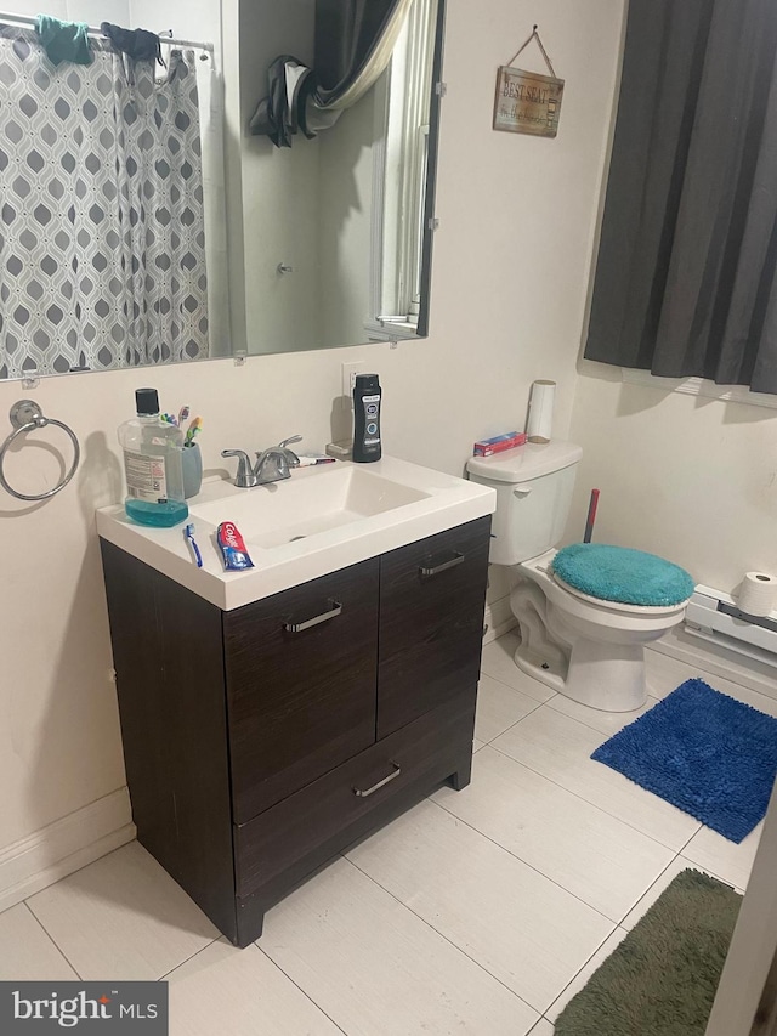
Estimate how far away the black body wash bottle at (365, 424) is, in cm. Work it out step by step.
Edges: (366, 373), (366, 463)
True size parallel to the image plane ≈ 20.1 cm
Size in the image = 463 - 373 = 90 px
Focal length ≈ 790 px
Distance from the camera = focal length × true size / size in the image = 790 × 20.1 / 90 = 176.4 cm
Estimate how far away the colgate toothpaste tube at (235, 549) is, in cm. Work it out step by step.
Edges: (221, 522), (241, 572)
True size parallel to the image plane ≈ 8.8 cm
Size in the image = √((241 - 221)² + (572 - 522)²) = 54 px
Distance from the camera = focal length × true size / size in the image = 790 × 8.8 / 54 = 128.7 cm
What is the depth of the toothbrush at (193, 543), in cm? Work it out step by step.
Edges: (186, 523), (198, 568)
True size parallel to the image plane ≈ 8.1 cm
Size in the image = √((198 - 186)² + (568 - 523)²) = 47 px
Distance from the camera = focal length × true size / size in the image = 790 × 8.1 / 47 = 136.1 cm
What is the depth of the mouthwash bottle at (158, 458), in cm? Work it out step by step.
Edges: (148, 388), (157, 528)
True size parallel to the image plane ≈ 25.7 cm
Size in the image = √((157 - 148)² + (528 - 388)²) = 140 px
Distance from the camera = focal length × true size / size in the image = 790 × 25.7 / 140 = 145.0 cm
